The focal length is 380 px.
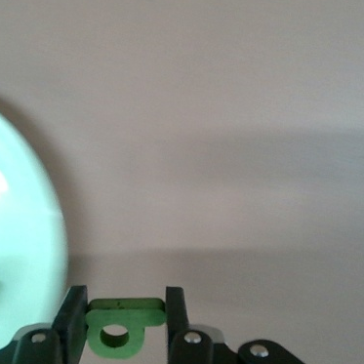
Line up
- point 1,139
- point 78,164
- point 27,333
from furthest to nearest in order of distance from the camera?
point 78,164, point 1,139, point 27,333

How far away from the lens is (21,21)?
0.216 metres

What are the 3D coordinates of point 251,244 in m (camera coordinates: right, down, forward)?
(0.041, 0.038, 0.232)

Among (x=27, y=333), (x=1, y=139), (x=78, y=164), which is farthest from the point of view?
(x=78, y=164)

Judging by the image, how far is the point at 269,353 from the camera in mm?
110

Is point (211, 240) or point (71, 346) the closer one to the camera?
point (71, 346)

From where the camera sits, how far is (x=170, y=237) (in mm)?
229

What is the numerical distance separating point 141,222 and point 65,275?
0.056 meters

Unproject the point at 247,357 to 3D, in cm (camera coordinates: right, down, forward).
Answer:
(1.8, 5.0, 10.9)

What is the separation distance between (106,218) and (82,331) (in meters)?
0.089

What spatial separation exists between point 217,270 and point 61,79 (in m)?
0.148

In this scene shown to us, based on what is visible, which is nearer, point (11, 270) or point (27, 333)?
point (27, 333)

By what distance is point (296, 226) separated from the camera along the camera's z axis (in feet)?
0.765

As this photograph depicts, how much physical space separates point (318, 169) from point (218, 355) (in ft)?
0.481

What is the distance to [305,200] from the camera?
232mm

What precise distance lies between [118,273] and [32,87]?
124 millimetres

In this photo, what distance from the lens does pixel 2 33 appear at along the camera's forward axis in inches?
8.49

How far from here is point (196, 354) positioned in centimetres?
11.0

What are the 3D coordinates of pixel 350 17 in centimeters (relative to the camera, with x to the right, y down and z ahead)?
(9.7, -9.6, 22.7)

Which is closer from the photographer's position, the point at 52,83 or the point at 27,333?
the point at 27,333

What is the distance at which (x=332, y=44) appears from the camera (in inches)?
8.96

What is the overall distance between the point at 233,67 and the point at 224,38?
17 millimetres

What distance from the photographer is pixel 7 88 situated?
21.7cm
